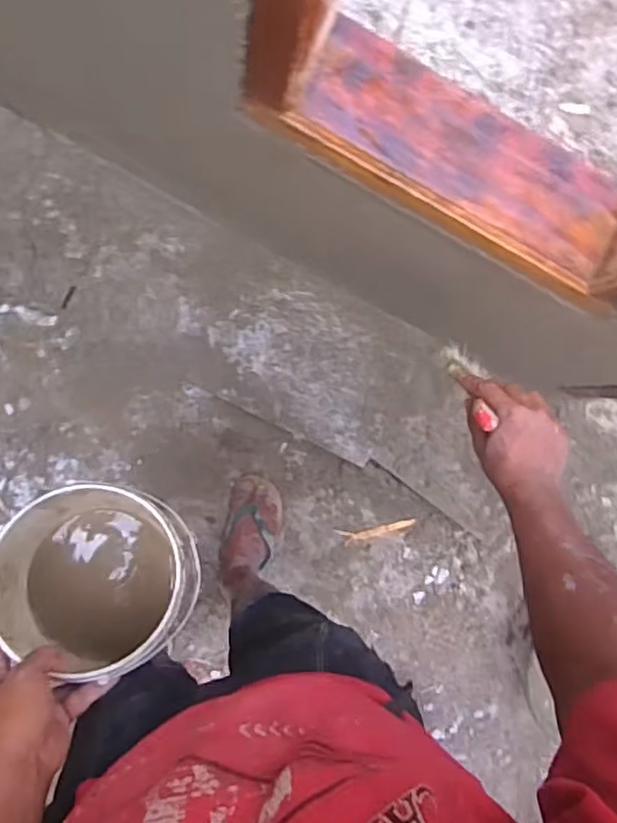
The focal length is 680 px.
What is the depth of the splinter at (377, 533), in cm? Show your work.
Endpoints: (340, 535), (417, 521)
Actual size ≈ 16.7 cm
Size in the image = √((417 − 340)² + (535 − 521)²) = 78 px
Distance = focal length × actual size / size in the image = 680 × 16.7 / 78 = 145.6 cm
